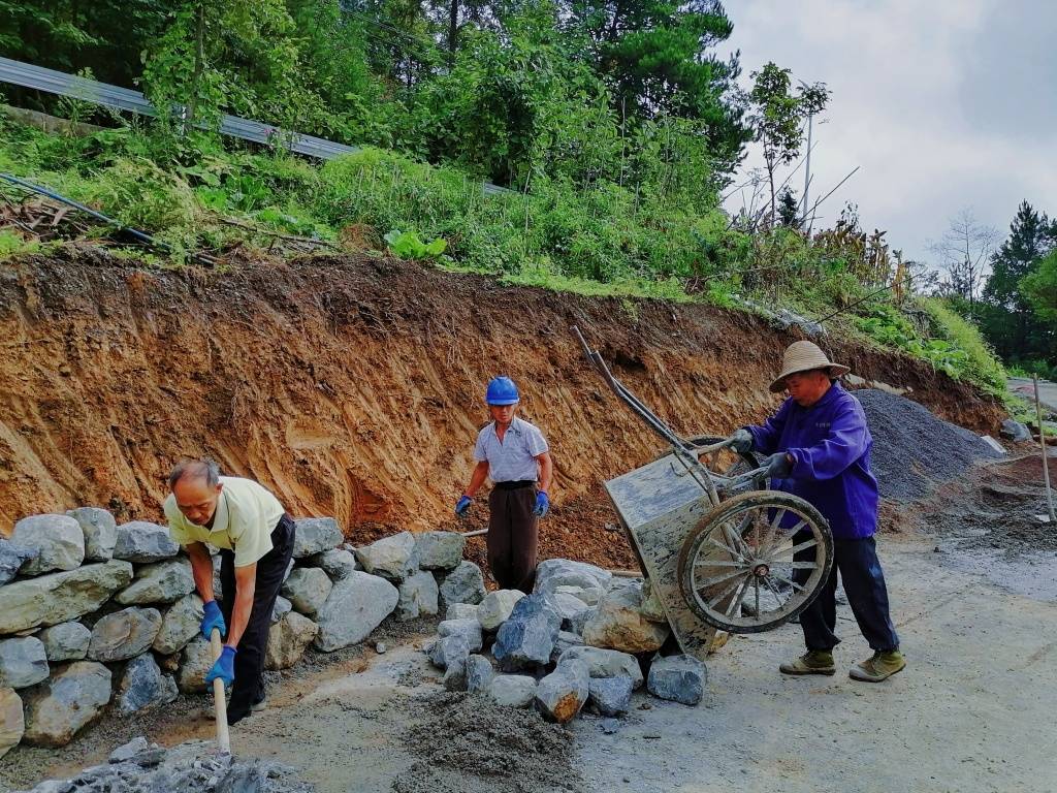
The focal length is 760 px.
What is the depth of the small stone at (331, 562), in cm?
515.6
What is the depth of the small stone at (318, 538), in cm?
504.3
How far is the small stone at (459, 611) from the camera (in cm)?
543.8
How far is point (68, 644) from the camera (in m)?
3.88
